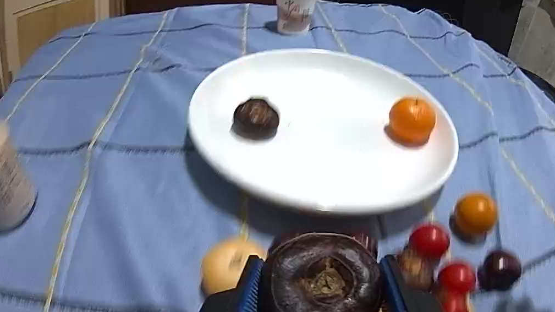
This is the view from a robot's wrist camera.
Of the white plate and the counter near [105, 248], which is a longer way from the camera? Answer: white plate
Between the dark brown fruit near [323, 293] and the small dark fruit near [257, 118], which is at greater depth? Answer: small dark fruit
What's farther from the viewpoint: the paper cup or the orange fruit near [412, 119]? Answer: paper cup
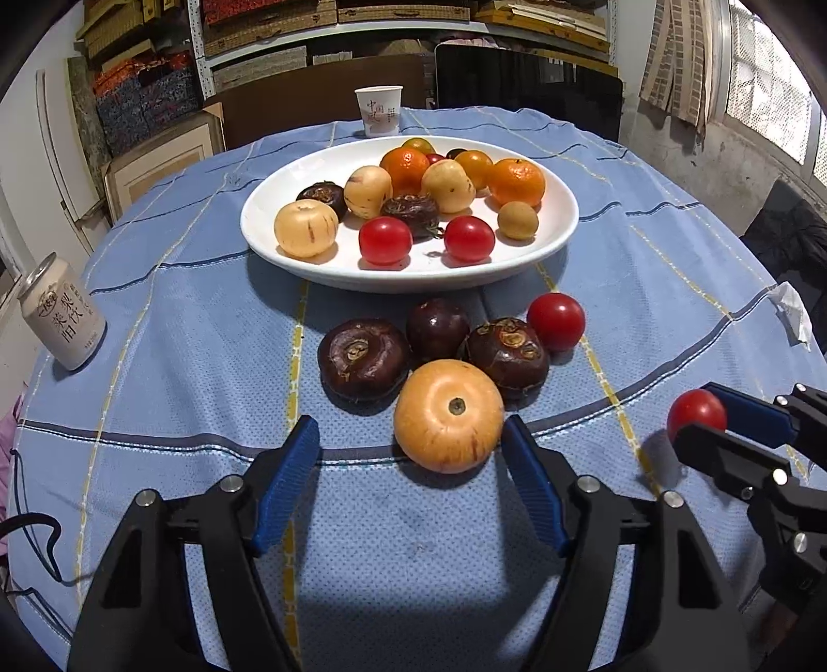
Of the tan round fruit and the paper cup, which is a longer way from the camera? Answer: paper cup
